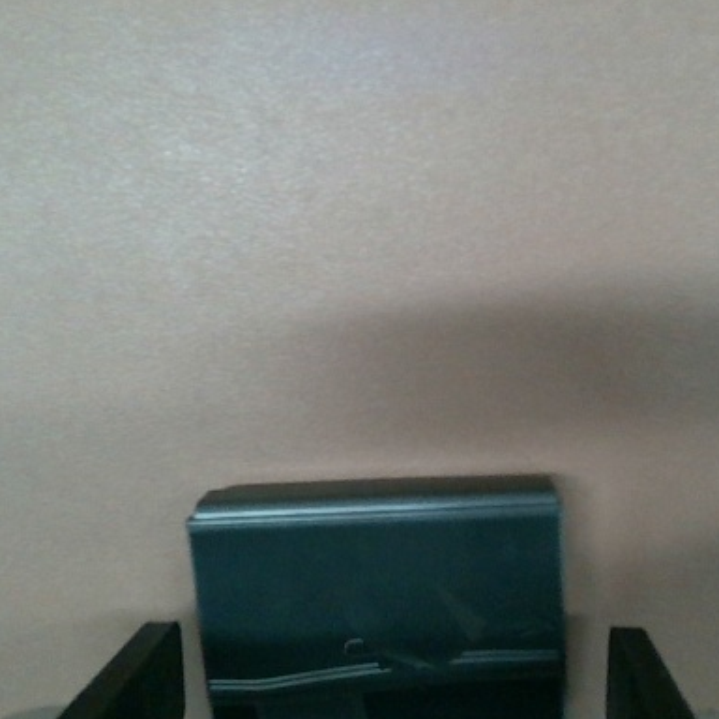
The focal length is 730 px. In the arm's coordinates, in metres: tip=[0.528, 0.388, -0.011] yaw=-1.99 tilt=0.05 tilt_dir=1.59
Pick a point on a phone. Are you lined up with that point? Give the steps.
Phone: pixel (381, 650)
Going straight down, the gripper lands at: (402, 644)
Offset right in the image ≈ -0.002 m
Offset up in the image ≈ 0.010 m
Image right, in the arm's axes = (cos(yaw), sin(yaw)) = (cos(-1.99), sin(-1.99)) = (-0.407, -0.913)
Image up, in the arm's axes = (-sin(yaw), cos(yaw)) = (0.913, -0.407)
Move = offset right * image right + offset up * image up = -0.002 * (-0.407, -0.913) + 0.010 * (0.913, -0.407) = (0.010, -0.002) m
New position = tip + move = (0.528, 0.388) + (0.010, -0.002) = (0.538, 0.386) m
Distance to move = sqrt(0.010^2 + (-0.002)^2) = 0.010 m
Lined up (within 0.02 m)? 0.010 < 0.02, so yes
